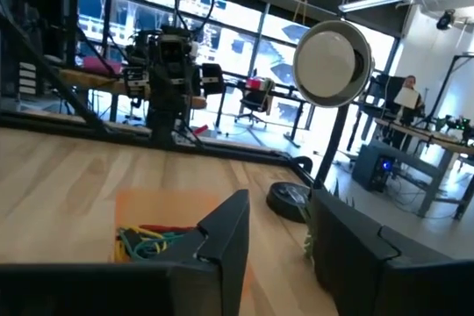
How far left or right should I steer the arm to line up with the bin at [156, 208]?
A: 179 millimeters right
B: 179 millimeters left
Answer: B: 179 millimeters left
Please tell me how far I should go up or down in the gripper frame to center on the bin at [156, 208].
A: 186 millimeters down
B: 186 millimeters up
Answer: A: 186 millimeters down
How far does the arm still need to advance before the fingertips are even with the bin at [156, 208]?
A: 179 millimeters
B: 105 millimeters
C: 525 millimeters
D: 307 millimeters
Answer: D: 307 millimeters
